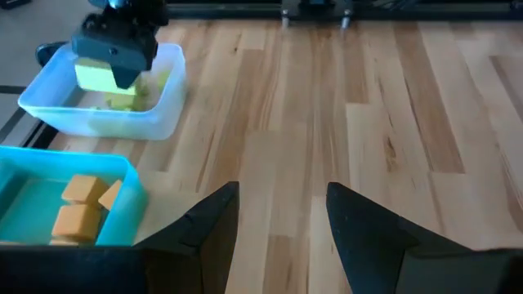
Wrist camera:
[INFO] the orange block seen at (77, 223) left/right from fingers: Left: 8.0 in.
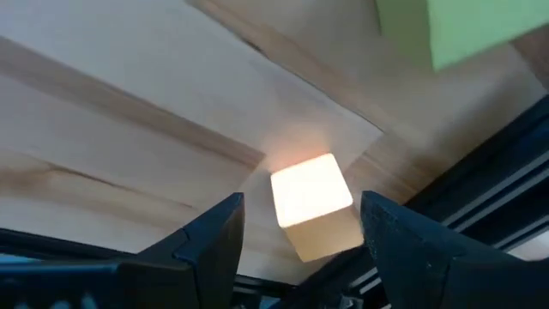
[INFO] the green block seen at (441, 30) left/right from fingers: Right: 1.0 in.
